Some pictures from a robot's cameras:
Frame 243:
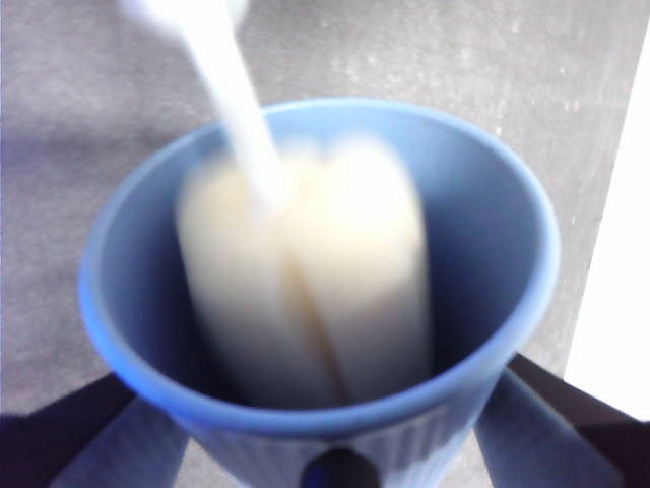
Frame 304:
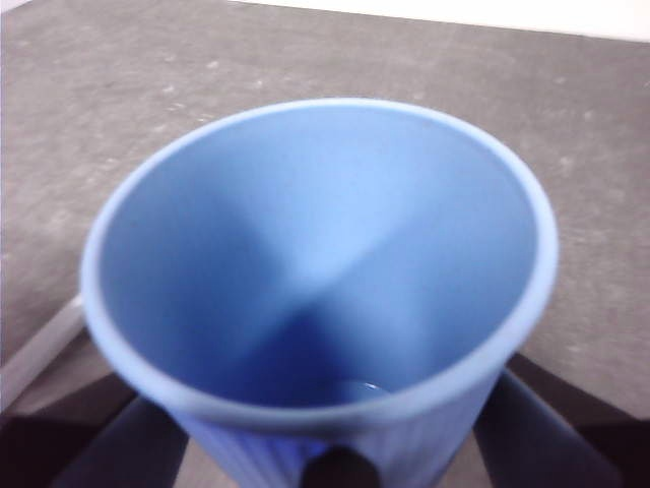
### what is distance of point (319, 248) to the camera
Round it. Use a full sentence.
In this image, the depth of point (319, 248) is roughly 13 cm.

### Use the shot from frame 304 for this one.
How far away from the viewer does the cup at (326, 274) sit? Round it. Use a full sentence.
The camera is separated from the cup at (326, 274) by 13 cm.

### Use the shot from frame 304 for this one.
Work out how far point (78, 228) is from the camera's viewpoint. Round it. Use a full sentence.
As far as I can tell, point (78, 228) is 36 cm from the camera.

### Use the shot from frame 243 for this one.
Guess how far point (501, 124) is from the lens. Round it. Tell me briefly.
Along the camera's viewing axis, point (501, 124) is 35 cm out.

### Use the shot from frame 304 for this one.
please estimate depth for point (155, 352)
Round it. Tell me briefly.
The distance between the lens and point (155, 352) is 9 cm.

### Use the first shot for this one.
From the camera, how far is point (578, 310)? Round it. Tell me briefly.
The picture puts point (578, 310) at a depth of 70 cm.

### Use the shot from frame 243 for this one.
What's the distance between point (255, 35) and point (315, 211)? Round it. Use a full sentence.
A straight line from point (255, 35) to point (315, 211) would be 11 cm long.

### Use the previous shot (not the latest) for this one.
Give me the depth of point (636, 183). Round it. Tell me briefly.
Point (636, 183) appears at a camera distance of 61 cm.

